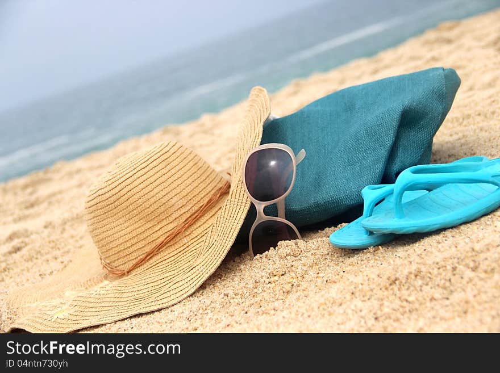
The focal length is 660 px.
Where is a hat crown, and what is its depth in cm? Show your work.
Pixel: (146, 200)
Endpoints: (94, 241), (200, 157)
Apparent size = √((200 - 94)² + (241 - 157)²) = 135 px
True size ≈ 17.4 cm
Depth = focal length × true size / apparent size = 660 × 17.4 / 135 = 85.1 cm
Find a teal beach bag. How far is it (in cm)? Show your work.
Pixel: (358, 141)
Endpoints: (241, 231), (457, 76)
Apparent size = √((457 - 241)² + (231 - 76)²) = 266 px
True size ≈ 33.6 cm
Depth = focal length × true size / apparent size = 660 × 33.6 / 266 = 83.4 cm
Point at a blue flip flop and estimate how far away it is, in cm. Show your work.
Pixel: (370, 208)
Endpoints: (333, 244), (479, 156)
Apparent size = √((479 - 333)² + (244 - 156)²) = 170 px
True size ≈ 19.4 cm
Depth = focal length × true size / apparent size = 660 × 19.4 / 170 = 75.3 cm
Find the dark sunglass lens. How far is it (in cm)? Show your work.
Pixel: (269, 174)
Endpoints: (257, 200), (279, 149)
Apparent size = √((279 - 257)² + (200 - 149)²) = 56 px
True size ≈ 6.7 cm
Depth = focal length × true size / apparent size = 660 × 6.7 / 56 = 79.0 cm
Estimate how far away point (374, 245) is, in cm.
73.8
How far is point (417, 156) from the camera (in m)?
0.816
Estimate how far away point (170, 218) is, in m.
0.843
